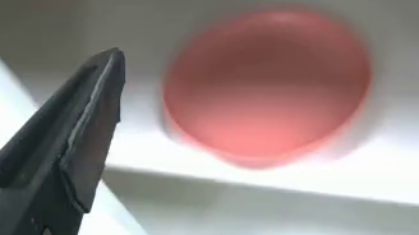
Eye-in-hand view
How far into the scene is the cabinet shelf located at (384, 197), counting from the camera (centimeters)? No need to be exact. That's 30 cm.
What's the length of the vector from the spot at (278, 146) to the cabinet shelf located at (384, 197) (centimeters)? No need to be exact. Just about 9 cm.
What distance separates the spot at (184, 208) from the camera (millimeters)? Roughly 644 mm from the viewpoint.
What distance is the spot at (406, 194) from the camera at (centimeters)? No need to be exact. Around 30 cm.
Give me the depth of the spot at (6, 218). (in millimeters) About 77 mm from the camera.
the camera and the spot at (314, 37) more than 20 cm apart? Yes.
